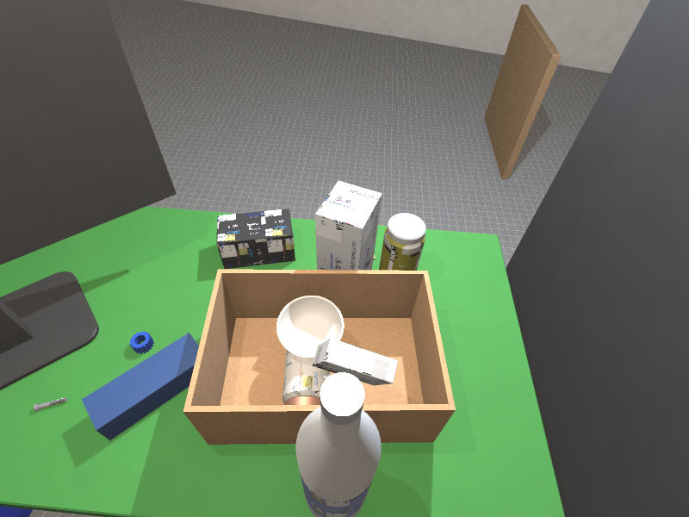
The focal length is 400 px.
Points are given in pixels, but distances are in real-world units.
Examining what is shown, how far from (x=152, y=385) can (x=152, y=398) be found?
0.018m

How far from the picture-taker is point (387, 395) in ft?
1.869

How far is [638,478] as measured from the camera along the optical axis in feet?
1.456

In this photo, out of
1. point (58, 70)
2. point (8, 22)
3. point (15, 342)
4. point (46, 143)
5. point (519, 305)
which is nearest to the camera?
point (8, 22)

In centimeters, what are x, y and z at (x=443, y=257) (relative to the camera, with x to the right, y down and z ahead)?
(18.7, -0.2, 75.0)

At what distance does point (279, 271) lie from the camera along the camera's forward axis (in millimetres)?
561

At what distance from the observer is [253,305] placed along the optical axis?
2.032 ft

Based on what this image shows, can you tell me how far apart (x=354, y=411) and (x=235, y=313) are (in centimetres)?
41.9

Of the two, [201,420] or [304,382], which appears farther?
[304,382]

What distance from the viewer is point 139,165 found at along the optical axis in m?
0.569

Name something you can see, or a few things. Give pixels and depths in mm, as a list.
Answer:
- bowl (308, 325): 559 mm
- box (347, 228): 516 mm
- jar (402, 243): 606 mm

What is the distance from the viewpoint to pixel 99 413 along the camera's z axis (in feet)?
1.648

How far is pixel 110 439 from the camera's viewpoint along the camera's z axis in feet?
1.702

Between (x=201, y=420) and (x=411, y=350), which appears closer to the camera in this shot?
(x=201, y=420)

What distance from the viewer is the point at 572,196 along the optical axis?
63.3 cm

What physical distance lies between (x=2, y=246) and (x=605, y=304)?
0.801 metres

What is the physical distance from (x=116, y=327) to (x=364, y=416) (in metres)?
0.477

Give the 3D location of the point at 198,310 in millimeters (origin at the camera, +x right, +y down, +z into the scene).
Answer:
(-242, 86, 655)
